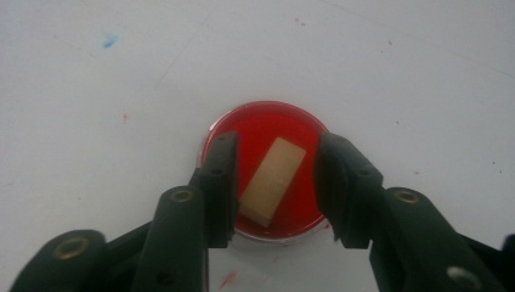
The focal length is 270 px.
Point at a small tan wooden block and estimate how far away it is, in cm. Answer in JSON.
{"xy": [260, 191], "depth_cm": 12.1}
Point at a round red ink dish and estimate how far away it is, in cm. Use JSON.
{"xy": [264, 121], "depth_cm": 15.0}
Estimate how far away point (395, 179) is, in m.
0.160
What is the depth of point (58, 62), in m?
0.166
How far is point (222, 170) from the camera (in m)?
0.078
